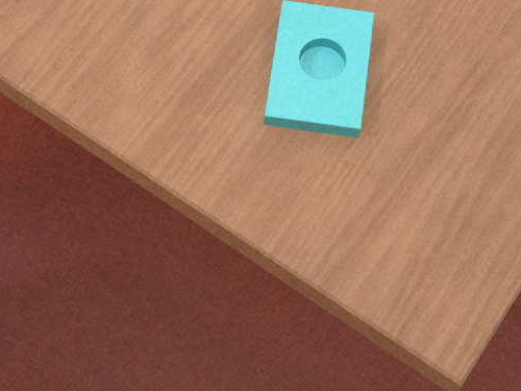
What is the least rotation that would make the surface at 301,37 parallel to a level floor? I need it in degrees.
~0°

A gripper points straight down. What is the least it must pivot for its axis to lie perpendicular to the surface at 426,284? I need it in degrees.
~0°

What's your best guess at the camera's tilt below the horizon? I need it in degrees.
~69°

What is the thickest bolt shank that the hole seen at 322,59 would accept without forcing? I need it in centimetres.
~2.9 cm

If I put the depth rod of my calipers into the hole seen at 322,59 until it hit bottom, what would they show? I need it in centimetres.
~1.0 cm

